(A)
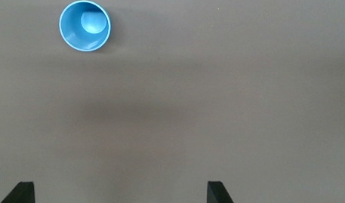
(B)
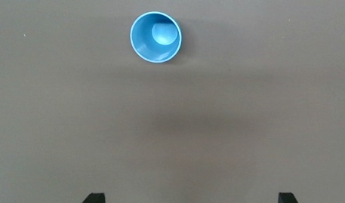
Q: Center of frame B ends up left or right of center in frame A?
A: left
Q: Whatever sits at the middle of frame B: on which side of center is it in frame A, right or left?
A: left
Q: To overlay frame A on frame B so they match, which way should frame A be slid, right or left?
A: right
